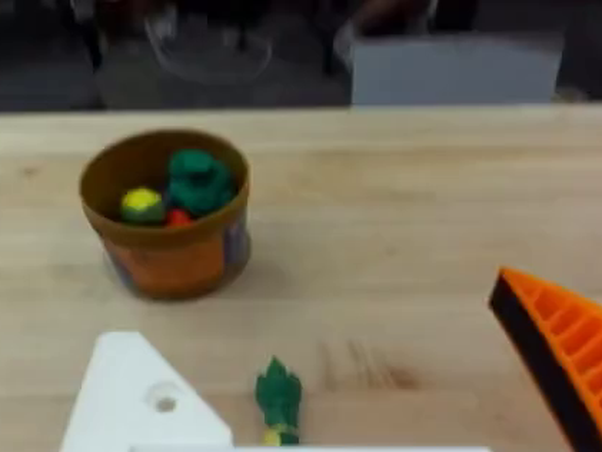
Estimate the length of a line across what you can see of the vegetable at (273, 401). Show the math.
True size: about 3.3 cm
Edges: (256, 401), (301, 401)
Apparent size = 301 - 256 = 45 px
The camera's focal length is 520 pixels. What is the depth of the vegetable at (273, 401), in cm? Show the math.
Depth = focal length * true size / apparent size = 520 * 3.3 / 45 = 38.1 cm
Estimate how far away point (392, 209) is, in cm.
54.1
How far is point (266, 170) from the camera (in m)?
0.59
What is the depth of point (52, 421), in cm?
39.0
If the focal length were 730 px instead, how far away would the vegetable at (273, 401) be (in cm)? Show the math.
Depth = focal length * true size / apparent size = 730 * 3.3 / 45 = 53.5 cm
